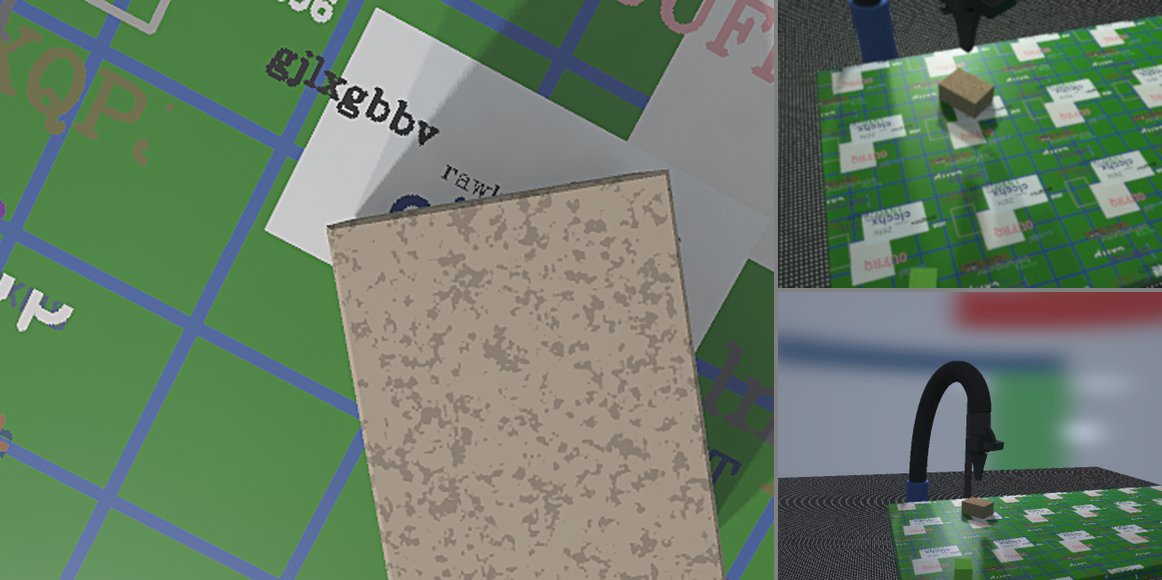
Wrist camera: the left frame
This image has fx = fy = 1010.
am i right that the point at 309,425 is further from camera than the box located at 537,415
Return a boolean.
true
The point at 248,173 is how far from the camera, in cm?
20.8 cm from the camera.
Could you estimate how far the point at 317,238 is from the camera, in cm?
I'd say 20.8 cm.
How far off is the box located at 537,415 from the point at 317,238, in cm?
I get 6.4 cm.
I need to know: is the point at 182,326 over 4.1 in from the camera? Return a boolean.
true
